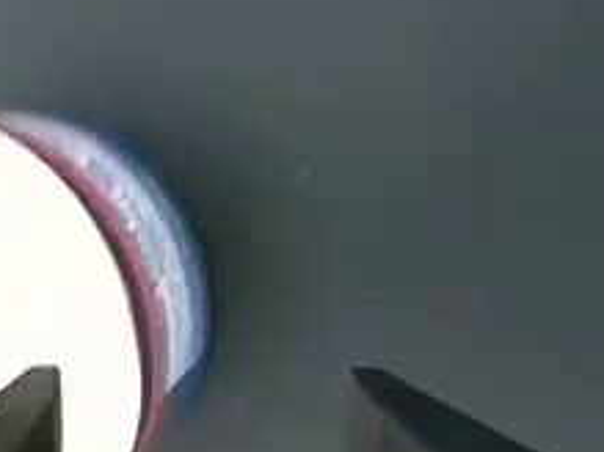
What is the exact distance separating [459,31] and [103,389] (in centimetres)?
8.3

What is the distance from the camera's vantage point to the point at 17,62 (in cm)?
17.7

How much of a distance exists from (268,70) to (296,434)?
0.070m

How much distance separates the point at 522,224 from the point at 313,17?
51 mm

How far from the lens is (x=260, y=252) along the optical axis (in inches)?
6.78

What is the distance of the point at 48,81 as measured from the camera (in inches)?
6.95

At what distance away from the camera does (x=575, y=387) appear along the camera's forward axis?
0.163 m

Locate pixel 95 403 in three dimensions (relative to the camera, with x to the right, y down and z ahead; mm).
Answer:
(-32, 28, 136)

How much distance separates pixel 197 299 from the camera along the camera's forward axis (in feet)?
0.554

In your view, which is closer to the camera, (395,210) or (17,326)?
(17,326)

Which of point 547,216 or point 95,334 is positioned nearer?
point 95,334

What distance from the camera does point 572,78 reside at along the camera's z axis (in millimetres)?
155

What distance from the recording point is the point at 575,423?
0.164m

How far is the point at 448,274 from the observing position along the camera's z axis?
6.49 inches

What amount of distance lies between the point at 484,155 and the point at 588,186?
0.017 m

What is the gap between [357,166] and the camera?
165 mm

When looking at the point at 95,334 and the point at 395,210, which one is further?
the point at 395,210

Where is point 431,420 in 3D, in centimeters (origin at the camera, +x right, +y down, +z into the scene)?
(1.2, 1.9, 9.1)

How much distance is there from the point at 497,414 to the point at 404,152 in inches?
1.94

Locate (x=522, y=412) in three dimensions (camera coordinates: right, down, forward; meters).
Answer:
(0.038, 0.033, 0.166)

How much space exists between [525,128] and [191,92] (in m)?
0.059
